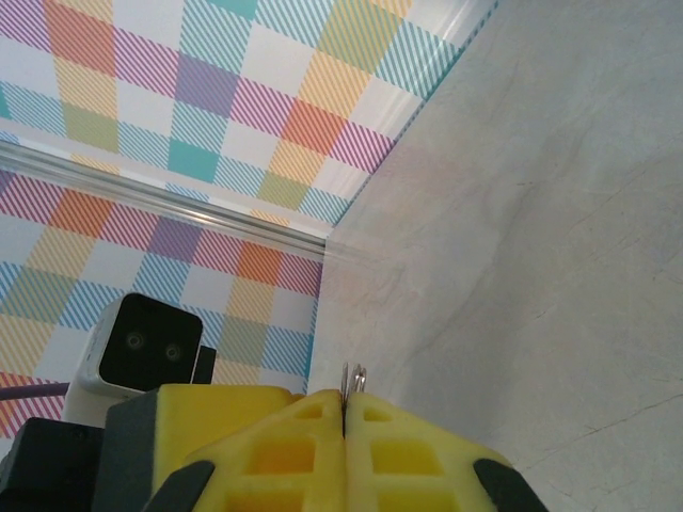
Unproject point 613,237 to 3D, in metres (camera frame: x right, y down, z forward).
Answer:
(0.165, -0.012, 0.249)

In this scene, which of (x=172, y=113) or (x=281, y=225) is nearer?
(x=172, y=113)

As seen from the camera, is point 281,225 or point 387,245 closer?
point 387,245

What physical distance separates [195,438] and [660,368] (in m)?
0.218

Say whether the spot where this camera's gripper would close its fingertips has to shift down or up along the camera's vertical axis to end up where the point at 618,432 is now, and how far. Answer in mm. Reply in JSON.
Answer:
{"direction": "down", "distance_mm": 55}

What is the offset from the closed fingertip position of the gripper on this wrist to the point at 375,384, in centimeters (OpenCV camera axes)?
(4.4, 11.3, 39.6)

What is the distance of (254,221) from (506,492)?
87.0cm

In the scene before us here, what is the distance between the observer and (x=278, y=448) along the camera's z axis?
7.2 centimetres

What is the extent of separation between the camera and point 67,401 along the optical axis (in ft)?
0.570

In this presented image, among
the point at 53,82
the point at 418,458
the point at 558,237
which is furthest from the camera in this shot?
the point at 53,82

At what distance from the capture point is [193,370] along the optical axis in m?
0.198

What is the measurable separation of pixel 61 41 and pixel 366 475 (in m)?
0.746

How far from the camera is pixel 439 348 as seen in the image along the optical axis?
1.268 ft

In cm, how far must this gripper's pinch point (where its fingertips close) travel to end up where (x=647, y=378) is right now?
19.5

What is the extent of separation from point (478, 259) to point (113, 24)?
569mm

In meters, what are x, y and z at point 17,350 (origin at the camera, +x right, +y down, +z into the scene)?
(-0.497, 0.145, 0.647)

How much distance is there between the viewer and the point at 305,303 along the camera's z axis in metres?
0.880

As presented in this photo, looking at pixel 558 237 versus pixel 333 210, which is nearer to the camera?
pixel 558 237

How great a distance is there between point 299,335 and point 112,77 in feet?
1.799

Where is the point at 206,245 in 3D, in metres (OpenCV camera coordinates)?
(-0.265, -0.024, 0.855)

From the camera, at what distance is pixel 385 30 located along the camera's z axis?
1.756 feet

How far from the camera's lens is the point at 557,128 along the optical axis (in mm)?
320

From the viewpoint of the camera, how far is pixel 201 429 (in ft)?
0.357

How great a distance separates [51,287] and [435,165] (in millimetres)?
658

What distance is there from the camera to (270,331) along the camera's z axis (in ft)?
2.695

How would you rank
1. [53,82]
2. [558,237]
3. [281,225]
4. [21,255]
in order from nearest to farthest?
[558,237]
[53,82]
[21,255]
[281,225]

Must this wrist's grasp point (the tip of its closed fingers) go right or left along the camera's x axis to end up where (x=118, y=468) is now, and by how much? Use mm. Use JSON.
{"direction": "left", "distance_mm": 62}
